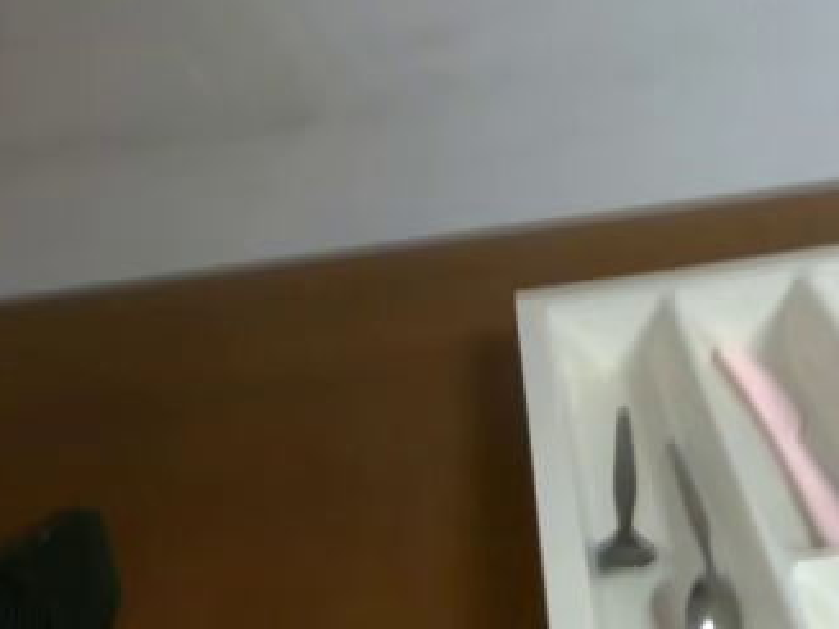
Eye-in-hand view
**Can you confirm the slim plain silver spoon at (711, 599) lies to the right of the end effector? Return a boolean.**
true

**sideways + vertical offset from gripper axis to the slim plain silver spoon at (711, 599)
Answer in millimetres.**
right: 84 millimetres and down: 215 millimetres

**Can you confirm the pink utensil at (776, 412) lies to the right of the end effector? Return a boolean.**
true

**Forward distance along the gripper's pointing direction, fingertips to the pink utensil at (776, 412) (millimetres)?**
299 millimetres

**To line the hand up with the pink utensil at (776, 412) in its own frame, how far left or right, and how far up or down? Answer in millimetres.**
right: 143 millimetres and down: 206 millimetres

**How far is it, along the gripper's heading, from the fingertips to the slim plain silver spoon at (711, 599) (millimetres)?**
180 millimetres

